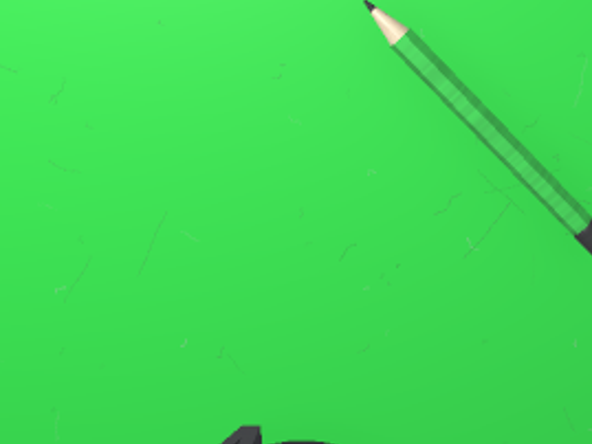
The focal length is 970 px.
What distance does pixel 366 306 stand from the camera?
0.400 metres

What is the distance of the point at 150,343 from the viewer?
0.422 m

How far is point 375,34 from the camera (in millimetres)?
361

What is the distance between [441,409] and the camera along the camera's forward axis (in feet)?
1.348

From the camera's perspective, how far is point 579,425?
40.3cm

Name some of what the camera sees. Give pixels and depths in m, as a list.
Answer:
- pencil (494, 132): 0.356 m

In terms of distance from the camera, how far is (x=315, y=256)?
0.396 meters

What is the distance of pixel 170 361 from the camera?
424 mm

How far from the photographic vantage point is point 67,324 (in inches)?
16.75
